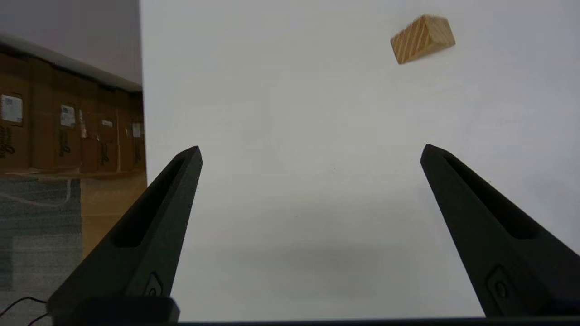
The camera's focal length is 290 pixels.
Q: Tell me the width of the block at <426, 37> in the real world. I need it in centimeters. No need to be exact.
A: approx. 3 centimetres
